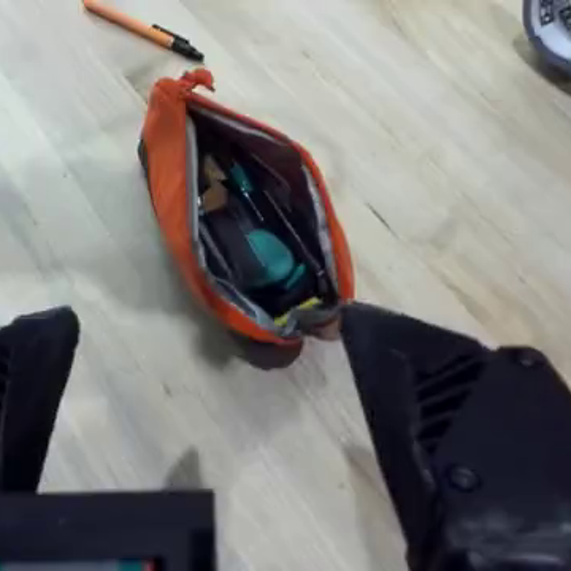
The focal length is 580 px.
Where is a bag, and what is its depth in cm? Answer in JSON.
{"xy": [241, 205], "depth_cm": 43.2}
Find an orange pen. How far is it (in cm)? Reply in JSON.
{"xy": [154, 32], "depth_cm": 54.1}
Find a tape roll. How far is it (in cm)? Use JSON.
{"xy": [570, 48], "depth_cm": 46.8}
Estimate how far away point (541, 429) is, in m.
0.111
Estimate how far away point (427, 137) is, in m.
0.479
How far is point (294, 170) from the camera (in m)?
0.398
